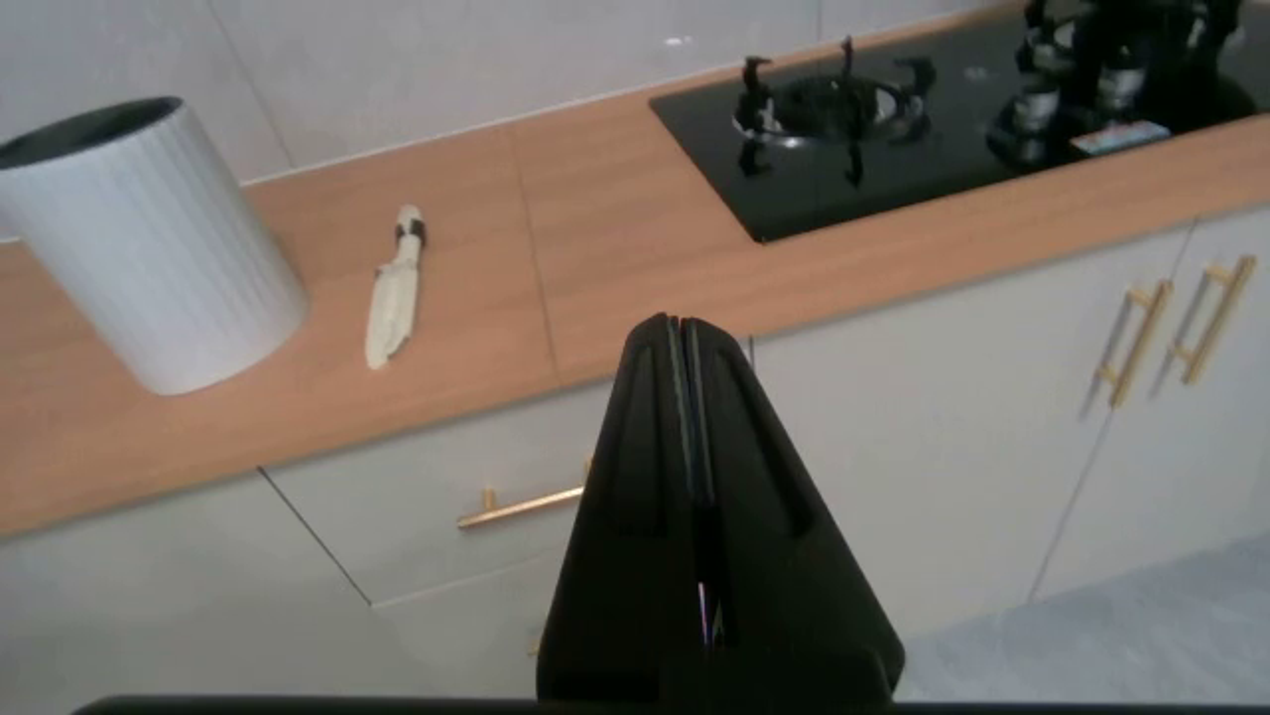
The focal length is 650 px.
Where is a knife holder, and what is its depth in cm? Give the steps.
Pixel: (161, 251)
Edge pixels: (68, 120), (228, 376)
Size in pixels = sqrt((228 - 68)^2 + (376 - 120)^2) = 302 px
True size ≈ 22.6 cm
Depth = focal length * true size / size in pixels = 650 * 22.6 / 302 = 48.6 cm
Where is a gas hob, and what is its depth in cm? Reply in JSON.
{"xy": [953, 110], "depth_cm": 66.5}
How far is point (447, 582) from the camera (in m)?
0.598
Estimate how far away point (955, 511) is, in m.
0.708
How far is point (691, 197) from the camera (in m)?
0.613
